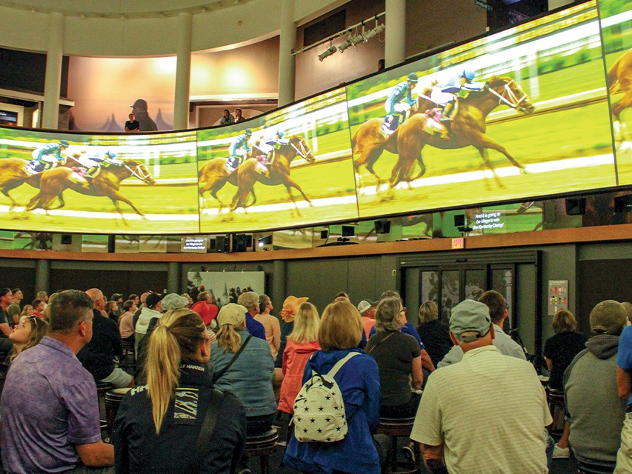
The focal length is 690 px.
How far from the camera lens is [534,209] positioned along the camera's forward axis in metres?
8.91

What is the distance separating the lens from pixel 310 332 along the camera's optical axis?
5229mm

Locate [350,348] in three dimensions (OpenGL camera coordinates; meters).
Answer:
(0.18, -0.59, -3.63)

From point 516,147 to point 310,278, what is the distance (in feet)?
18.5

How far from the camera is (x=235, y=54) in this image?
20.1m

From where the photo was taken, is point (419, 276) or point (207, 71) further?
point (207, 71)

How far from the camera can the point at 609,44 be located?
7.56m

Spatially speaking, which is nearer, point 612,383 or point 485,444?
point 485,444

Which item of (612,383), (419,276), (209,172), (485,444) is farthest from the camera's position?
(209,172)

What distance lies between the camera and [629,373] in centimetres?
340

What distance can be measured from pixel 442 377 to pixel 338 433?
0.81 m

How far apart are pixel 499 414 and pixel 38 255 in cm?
1549

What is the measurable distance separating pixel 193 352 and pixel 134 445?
0.37 metres

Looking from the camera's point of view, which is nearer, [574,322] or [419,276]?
[574,322]

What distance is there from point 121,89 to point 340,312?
19716 mm

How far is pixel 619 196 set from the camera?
789cm

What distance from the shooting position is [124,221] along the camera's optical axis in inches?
643

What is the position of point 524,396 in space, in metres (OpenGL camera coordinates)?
(0.81, -0.62, -2.67)

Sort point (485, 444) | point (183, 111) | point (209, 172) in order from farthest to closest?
point (183, 111)
point (209, 172)
point (485, 444)

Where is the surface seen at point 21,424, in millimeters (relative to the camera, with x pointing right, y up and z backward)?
(-1208, -770, -2864)

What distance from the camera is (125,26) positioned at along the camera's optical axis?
19.1 metres

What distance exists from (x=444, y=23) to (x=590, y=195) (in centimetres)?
721

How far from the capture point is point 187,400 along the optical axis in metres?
2.44
